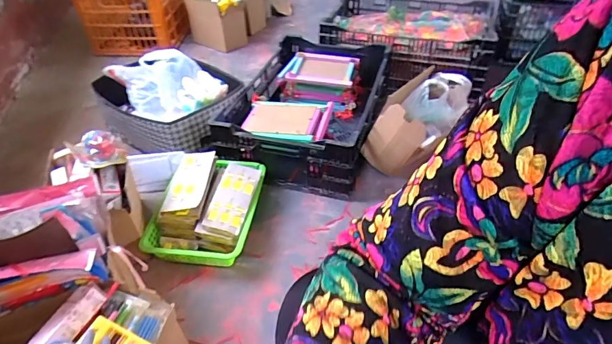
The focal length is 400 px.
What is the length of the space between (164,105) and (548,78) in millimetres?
1246

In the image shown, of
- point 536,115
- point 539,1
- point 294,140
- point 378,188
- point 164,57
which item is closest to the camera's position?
point 536,115

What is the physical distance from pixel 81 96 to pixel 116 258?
1.146 meters

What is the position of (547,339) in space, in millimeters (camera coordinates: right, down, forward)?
(124, 87, 211)

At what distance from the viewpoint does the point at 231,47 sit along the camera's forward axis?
81.48 inches

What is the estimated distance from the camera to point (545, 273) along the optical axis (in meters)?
0.207

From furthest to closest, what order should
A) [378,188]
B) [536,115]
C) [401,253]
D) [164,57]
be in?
[164,57] > [378,188] > [401,253] > [536,115]

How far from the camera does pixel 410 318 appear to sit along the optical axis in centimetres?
28.5

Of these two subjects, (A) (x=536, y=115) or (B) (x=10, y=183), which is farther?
(B) (x=10, y=183)

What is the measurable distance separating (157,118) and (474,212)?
3.966ft

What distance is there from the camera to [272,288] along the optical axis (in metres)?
0.914

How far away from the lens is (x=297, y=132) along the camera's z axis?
1.084m

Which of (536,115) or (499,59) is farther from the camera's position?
(499,59)

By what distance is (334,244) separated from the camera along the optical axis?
0.329m

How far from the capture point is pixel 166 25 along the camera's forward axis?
192.7 centimetres

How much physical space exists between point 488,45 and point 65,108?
5.280 feet

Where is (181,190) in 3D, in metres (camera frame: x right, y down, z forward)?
(-0.302, 0.044, 0.959)

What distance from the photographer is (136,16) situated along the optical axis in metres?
1.891

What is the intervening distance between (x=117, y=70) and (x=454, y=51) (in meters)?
1.125

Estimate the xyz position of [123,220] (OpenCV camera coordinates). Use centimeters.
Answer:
(-40.3, 10.6, 87.2)

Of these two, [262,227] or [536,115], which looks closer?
[536,115]

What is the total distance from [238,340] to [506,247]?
71.6 centimetres

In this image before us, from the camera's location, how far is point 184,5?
6.698ft
